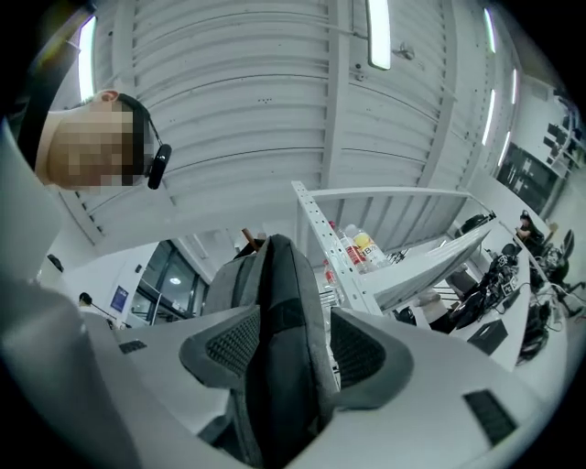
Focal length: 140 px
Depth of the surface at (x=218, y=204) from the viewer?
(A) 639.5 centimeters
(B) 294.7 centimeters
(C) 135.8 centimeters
C
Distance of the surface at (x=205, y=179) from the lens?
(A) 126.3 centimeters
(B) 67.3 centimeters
A
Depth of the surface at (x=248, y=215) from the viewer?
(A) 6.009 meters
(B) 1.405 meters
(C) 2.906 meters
B
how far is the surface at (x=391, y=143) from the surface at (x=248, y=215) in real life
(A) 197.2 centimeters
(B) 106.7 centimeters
A
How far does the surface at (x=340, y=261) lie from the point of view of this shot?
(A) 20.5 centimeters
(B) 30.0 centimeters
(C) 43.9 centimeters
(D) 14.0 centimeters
B
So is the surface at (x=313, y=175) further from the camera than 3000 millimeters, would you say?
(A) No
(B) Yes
A
